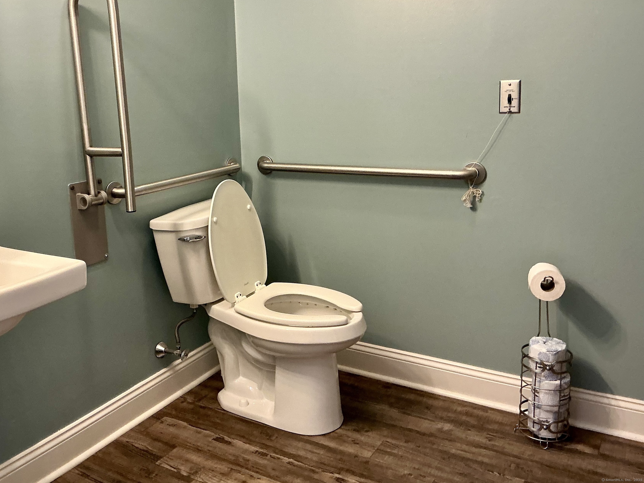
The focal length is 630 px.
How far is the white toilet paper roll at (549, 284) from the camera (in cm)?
210.6
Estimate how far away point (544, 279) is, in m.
2.06
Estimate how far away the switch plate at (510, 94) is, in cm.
217.1
